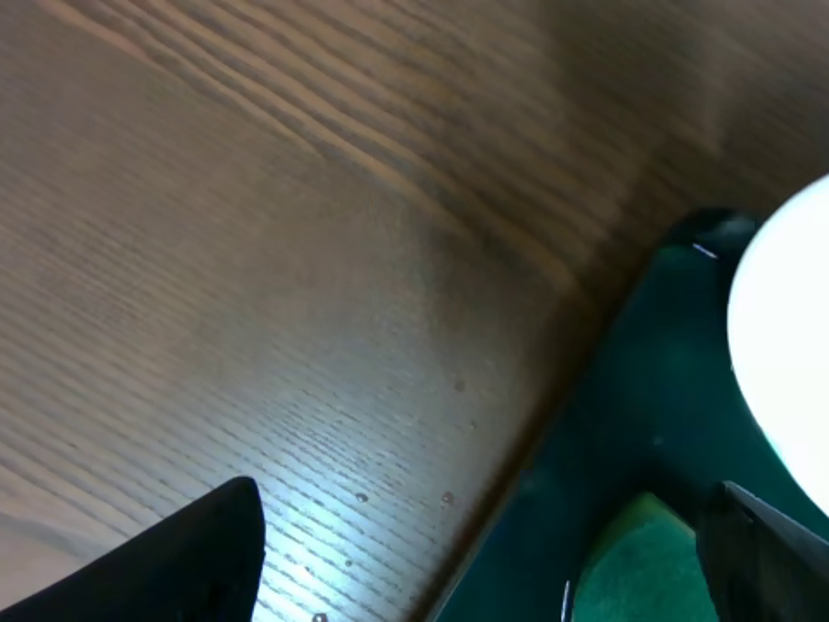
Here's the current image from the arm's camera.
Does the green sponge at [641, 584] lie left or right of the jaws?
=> The answer is right.
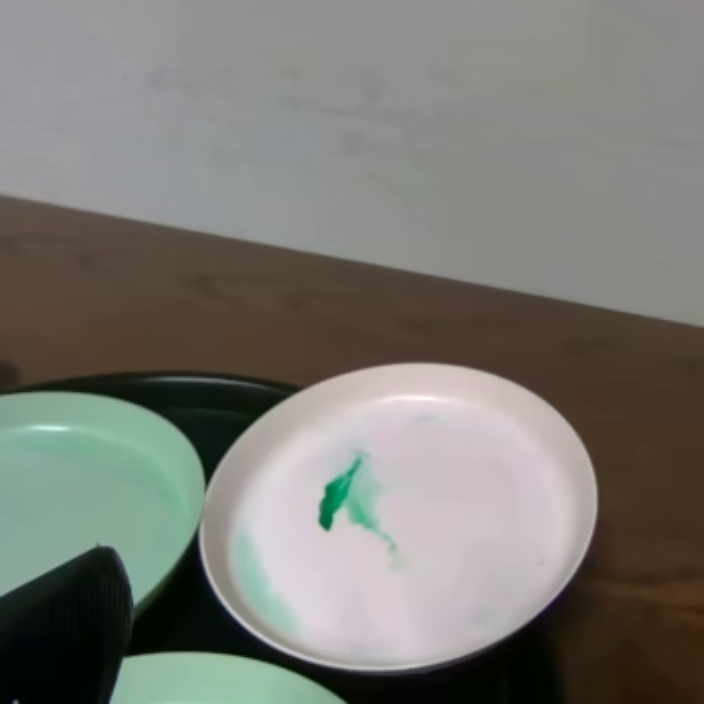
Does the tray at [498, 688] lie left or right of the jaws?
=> The answer is right.
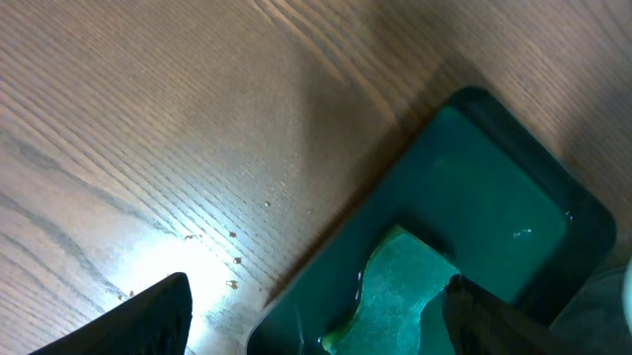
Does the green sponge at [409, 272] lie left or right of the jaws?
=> The answer is right.
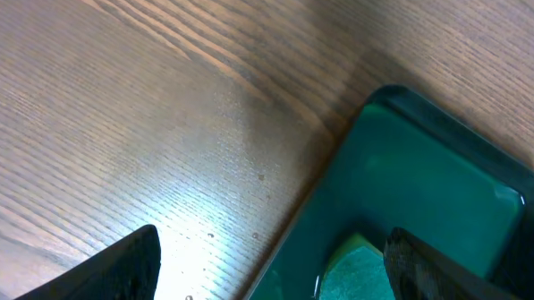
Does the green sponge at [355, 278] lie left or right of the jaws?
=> The answer is right.
